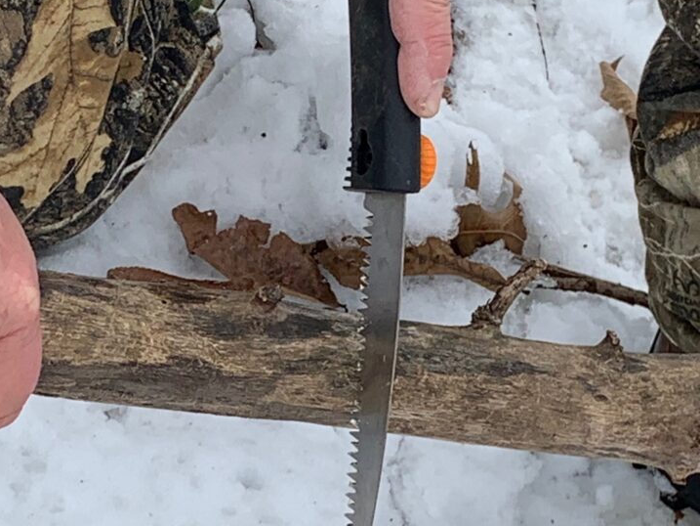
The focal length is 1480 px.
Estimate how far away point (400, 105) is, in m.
0.534
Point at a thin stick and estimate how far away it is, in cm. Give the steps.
Position in the image: (594, 285)
Opposite edges: (544, 272), (647, 300)
Size in pixels = sqrt((647 - 544)^2 + (300 - 272)^2) = 107 px
True size ≈ 5.4 cm
Depth = focal length * true size / size in pixels = 1480 * 5.4 / 107 = 74.7 cm
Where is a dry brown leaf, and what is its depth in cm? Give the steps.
Position in the image: (252, 255)
Opposite edges: (172, 215), (338, 301)
Size in pixels = sqrt((338 - 172)^2 + (301 - 215)^2) = 187 px
True size ≈ 9.2 cm
Depth = focal length * true size / size in pixels = 1480 * 9.2 / 187 = 72.8 cm
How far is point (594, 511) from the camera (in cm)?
73.5
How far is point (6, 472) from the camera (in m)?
0.690
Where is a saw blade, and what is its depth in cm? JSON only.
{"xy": [373, 376], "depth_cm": 56.2}
